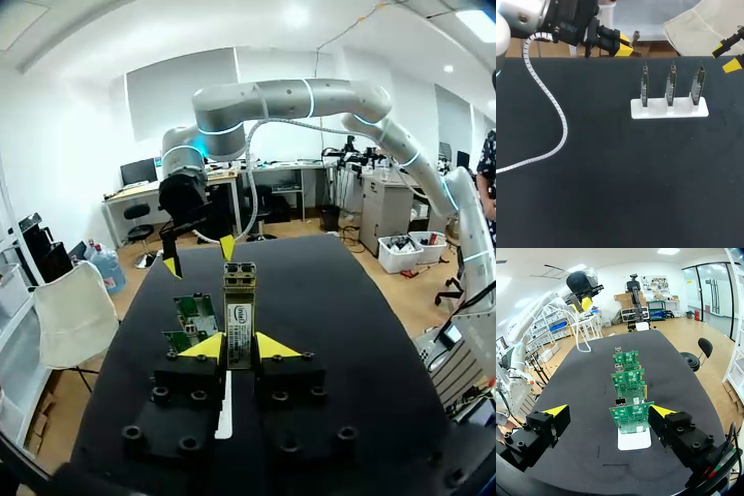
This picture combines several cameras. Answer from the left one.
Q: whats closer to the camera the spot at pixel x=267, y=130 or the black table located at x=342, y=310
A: The black table located at x=342, y=310.
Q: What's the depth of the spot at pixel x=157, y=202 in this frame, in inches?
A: 117.9in.
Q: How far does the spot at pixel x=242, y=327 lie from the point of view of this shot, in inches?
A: 4.3in.
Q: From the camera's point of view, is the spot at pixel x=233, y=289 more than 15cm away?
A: No.
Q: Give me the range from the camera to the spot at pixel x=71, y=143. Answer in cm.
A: 168.4cm.
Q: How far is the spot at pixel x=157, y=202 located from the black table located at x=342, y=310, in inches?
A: 121.5in.
